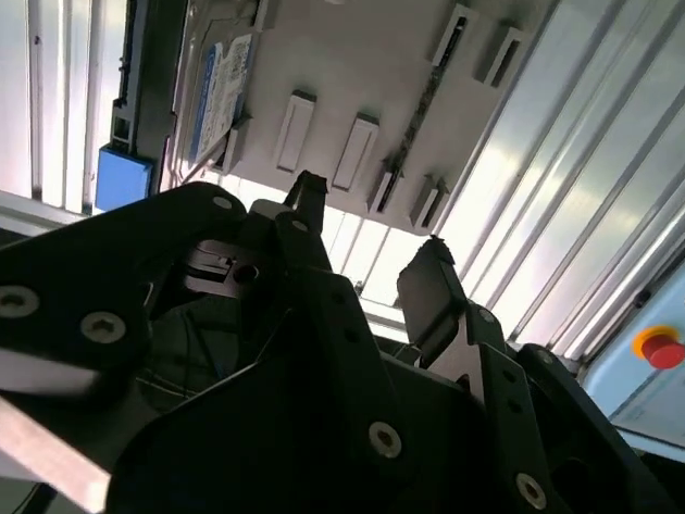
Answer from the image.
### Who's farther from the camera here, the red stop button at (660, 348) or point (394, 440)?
Probably the red stop button at (660, 348).

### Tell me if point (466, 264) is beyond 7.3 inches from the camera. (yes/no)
yes

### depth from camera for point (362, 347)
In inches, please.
Approximately 3.1 inches.

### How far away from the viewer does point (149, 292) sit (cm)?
It's roughly 8.0 centimetres from the lens.

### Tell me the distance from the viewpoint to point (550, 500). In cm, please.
Maybe 6.7 centimetres.

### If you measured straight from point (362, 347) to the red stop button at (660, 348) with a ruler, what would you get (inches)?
About 15.1 inches apart.

